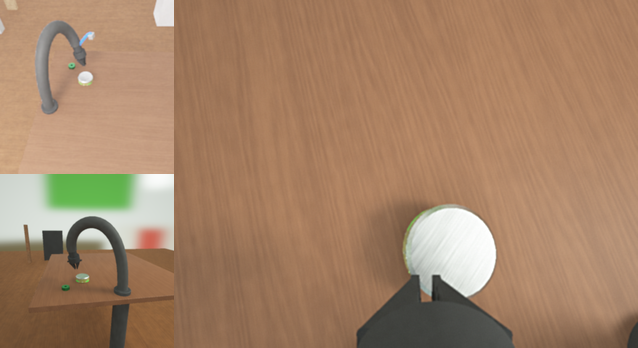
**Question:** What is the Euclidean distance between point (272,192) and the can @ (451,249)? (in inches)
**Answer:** about 7.2 in

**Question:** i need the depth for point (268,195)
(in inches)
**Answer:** about 9.5 in

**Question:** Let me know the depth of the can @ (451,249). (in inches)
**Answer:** about 8.5 in

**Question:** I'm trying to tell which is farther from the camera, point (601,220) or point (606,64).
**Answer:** point (606,64)

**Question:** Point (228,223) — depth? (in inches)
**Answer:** about 9.2 in

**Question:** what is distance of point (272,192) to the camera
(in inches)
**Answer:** about 9.6 in

